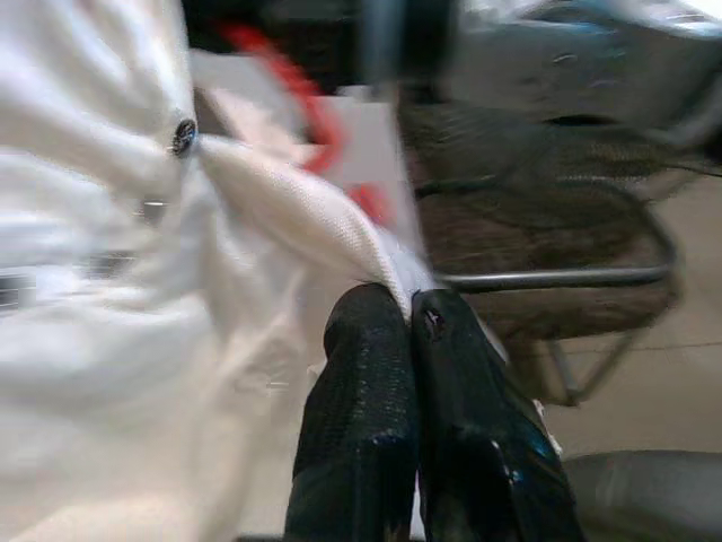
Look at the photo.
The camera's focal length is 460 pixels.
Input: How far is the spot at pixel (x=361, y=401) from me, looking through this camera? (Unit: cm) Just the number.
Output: 6.1
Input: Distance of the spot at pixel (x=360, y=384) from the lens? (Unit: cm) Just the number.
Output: 6.3
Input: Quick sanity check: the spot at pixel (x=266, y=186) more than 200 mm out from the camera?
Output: No.
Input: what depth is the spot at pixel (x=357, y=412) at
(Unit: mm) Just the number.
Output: 59
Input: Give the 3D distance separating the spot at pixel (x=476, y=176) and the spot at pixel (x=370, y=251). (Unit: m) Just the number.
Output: 0.749
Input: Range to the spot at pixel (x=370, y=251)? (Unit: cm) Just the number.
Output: 9.0
